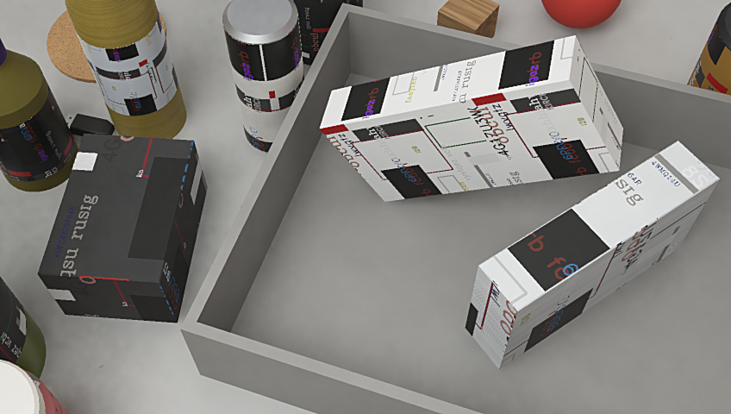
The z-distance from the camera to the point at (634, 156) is 68.9 centimetres.
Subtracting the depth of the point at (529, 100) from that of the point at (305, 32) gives 18.0 centimetres.
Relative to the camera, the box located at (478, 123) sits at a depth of 55.8 centimetres.
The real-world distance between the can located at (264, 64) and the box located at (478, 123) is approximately 15.9 centimetres.
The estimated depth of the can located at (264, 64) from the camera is 60.3 centimetres.
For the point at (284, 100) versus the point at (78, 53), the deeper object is the point at (78, 53).
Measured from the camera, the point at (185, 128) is 71.1 centimetres away.
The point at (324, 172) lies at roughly 68.2 centimetres from the camera.
